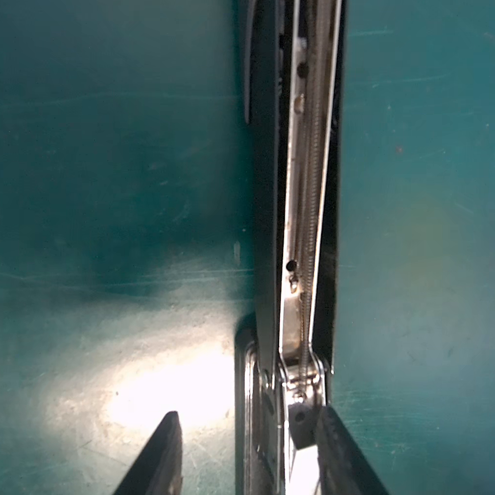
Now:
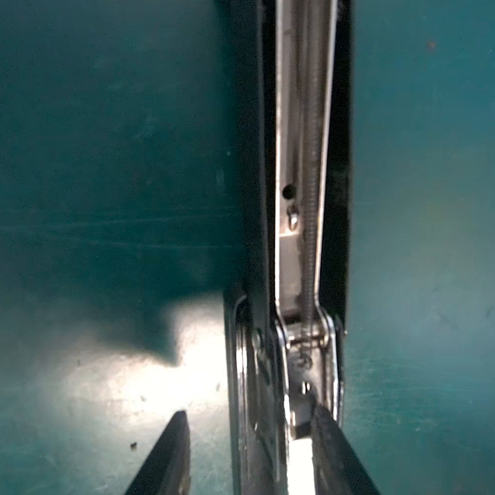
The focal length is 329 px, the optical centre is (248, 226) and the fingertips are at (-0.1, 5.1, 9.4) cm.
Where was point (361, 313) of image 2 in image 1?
[345, 354]
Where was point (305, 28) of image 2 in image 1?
[307, 155]
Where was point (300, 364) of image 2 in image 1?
[297, 397]
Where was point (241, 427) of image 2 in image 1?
[246, 448]
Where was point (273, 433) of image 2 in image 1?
[275, 453]
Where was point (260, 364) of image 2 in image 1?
[264, 397]
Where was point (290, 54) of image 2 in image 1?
[295, 174]
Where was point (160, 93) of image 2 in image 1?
[195, 187]
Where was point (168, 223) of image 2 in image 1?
[195, 283]
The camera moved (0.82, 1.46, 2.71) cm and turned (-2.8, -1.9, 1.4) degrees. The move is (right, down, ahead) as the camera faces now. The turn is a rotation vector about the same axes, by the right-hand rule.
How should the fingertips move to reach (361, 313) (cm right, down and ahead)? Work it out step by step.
Same point in image 1: (345, 354)
Lens distortion: small, but non-square pixels can throw off triangulation
Depth by eye ≈ 12.1 cm
Right of the camera ≈ 4.1 cm
Down from the camera ≈ 3.0 cm
From the fingertips = (right, down, depth) − fingertips = (4.1, 3.0, 12.1) − (-0.1, 5.1, 9.4) = (4.2, -2.1, 2.7) cm
Is that point where the fingertips would close? no
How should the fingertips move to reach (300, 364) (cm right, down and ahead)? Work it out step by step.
Same point in image 1: (297, 397)
Lens distortion: small, but non-square pixels can throw off triangulation
Depth by eye ≈ 9.5 cm
Right of the camera ≈ 1.5 cm
Down from the camera ≈ 3.7 cm
From the fingertips = (right, down, depth) − fingertips = (1.5, 3.7, 9.5) − (-0.1, 5.1, 9.4) = (1.6, -1.4, 0.1) cm
Is that point where the fingertips would close? maybe
